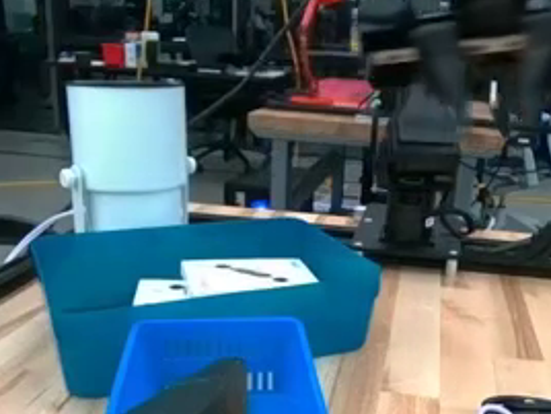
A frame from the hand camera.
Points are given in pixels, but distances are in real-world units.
Pixel [325, 256] lies at a distance from pixel [200, 54] of about 365.3 cm.
Pixel [303, 81] sits 253.9 cm from the camera.
The distance from the camera to pixel [200, 54] is 413.0 cm.
As the crow flies, pixel [122, 283] to pixel [438, 318] is 29.8 cm.
Pixel [303, 108] lies at roughly 222.4 cm from the camera.
The camera depth at pixel [325, 256] is 63.0 cm.
